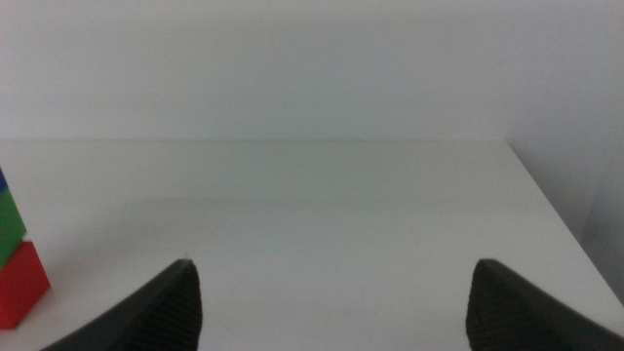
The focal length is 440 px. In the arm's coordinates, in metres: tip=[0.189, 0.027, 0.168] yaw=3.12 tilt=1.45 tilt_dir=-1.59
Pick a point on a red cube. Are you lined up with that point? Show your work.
Red cube: pixel (19, 283)
Where the gripper would land, going straight down: below the picture
Offset right in the picture ≈ -0.239 m
Offset up in the picture ≈ 0.179 m
Picture right, in the arm's axes = (cos(yaw), sin(yaw)) = (cos(3.12), sin(3.12)) = (-1.000, 0.022)
Picture up, in the arm's axes = (-sin(yaw), cos(yaw)) = (-0.022, -1.000)
Move = offset right × picture right + offset up × picture up = -0.239 × (-1.000, 0.022) + 0.179 × (-0.022, -1.000) = (0.235, -0.184) m
Goal = tip + move = (0.189, 0.027) + (0.235, -0.184) = (0.424, -0.157) m
Distance to move = √(0.235² + (-0.184)²) = 0.298 m
Lined up (within 0.02 m)? 0.298 ≥ 0.02, so no
